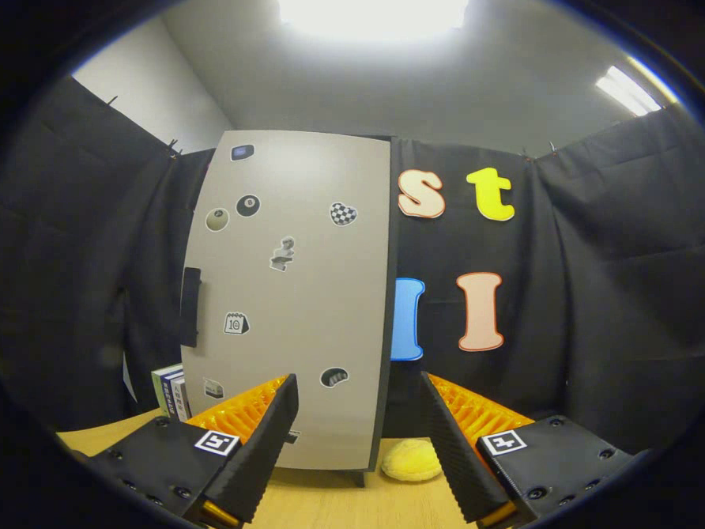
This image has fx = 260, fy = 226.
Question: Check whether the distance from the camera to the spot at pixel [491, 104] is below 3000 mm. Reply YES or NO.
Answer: YES

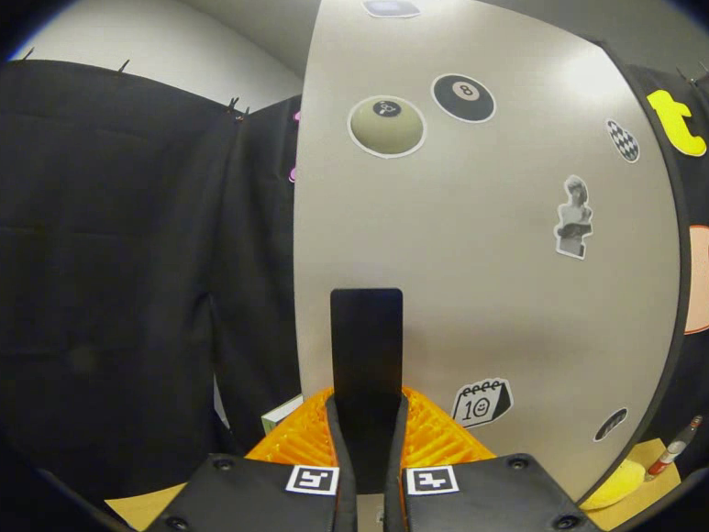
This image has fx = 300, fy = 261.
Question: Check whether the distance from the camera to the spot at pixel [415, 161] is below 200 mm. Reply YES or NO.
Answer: YES

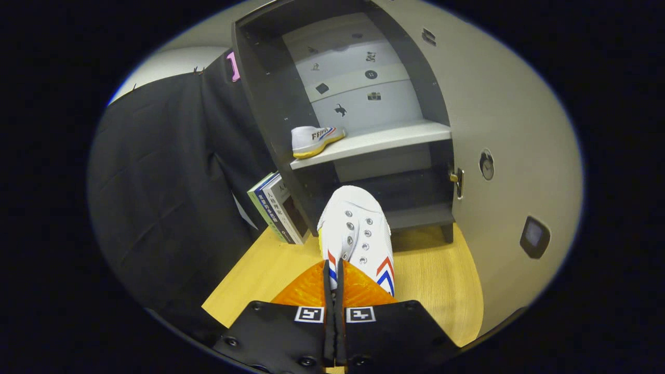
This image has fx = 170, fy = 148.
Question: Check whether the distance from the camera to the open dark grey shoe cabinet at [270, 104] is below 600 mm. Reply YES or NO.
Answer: YES

